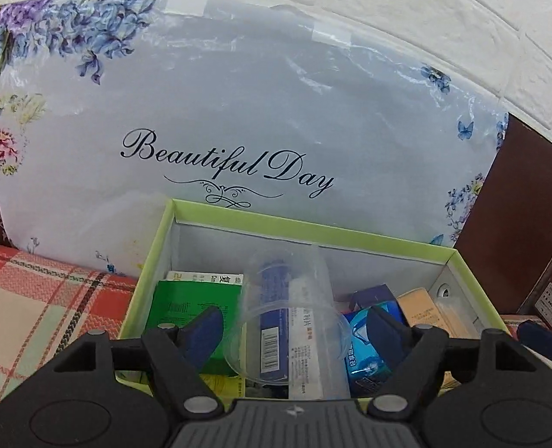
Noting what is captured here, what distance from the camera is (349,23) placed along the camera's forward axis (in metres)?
0.21

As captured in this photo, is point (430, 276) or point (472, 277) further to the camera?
point (430, 276)

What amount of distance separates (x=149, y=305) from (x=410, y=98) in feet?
0.79

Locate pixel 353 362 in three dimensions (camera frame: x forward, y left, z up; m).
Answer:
(0.200, -0.052, -0.095)

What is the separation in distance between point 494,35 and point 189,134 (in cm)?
29.0

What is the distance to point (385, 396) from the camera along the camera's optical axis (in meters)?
0.06

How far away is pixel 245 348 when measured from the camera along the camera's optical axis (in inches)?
7.79

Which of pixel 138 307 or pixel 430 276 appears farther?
pixel 430 276

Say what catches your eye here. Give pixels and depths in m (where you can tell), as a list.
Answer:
- plaid tablecloth [18,308]
- clear plastic cup [290,329]
- green storage box [147,268]: 0.182 m
- green packet [178,303]: 0.200 m

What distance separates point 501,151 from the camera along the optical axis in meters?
0.25

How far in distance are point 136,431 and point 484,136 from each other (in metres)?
0.31

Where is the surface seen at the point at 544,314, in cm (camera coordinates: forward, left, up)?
(36.2, -42.4, -14.1)

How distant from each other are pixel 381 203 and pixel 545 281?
0.37m

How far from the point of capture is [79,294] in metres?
0.25

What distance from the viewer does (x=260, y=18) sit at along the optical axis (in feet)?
0.63

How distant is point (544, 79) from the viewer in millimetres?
229

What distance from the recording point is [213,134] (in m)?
0.23

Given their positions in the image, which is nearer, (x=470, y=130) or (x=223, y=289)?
(x=223, y=289)
